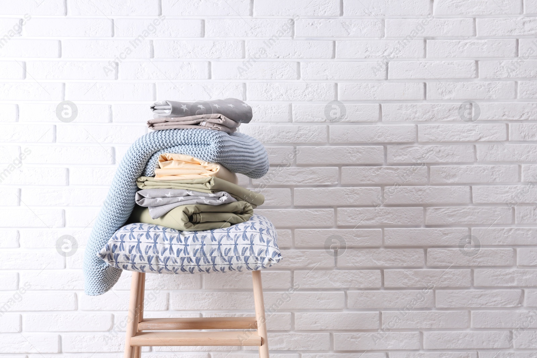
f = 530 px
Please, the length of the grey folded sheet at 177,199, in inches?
Roughly 8.0 in.
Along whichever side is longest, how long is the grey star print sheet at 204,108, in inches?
Roughly 8.4 in.
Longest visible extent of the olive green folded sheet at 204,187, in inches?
Roughly 10.5 in.
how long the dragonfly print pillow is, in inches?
Roughly 13.9 in.
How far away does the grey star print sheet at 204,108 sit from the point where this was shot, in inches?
Roughly 44.2 in.
